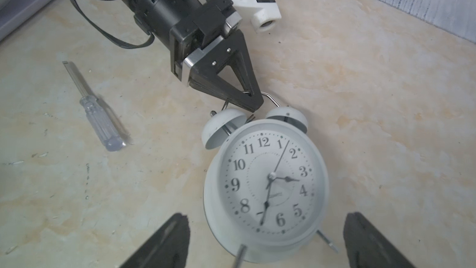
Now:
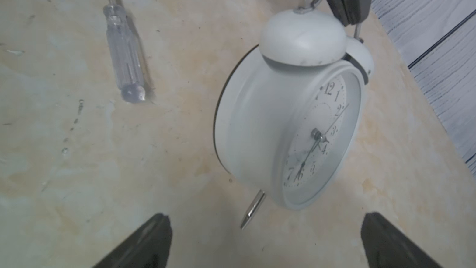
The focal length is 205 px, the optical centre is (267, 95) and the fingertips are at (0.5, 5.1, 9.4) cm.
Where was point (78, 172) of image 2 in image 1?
[98, 207]
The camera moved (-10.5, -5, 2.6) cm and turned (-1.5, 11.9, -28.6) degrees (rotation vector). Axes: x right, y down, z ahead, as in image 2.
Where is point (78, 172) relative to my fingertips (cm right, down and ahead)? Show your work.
In image 1: (98, 207)
Lens distortion: small
With the camera's turn undone = (98, 207) rotated by (1.5, -11.9, 28.6) degrees = (-31, 99)
Shift in x = -31 - 78 = -109 px
Pixels from centre = -31 - 267 = -298 px
Depth = (focal length * move right - pixels from centre * move ahead) / shift = (205 * (-10.5) - (-298) * 2.6) / (-109) = (-2152.5 - (-774.8)) / (-109) = -1377.7 / (-109) = 12.6 cm
Right of the camera ≈ -11.7 cm
Down from the camera ≈ 4.4 cm
Offset = (right, down, depth) - fingertips = (-11.7, 4.4, 12.6) - (0.5, 5.1, 9.4) = (-12.2, -0.7, 3.2) cm
Is that point where the fingertips would close? no
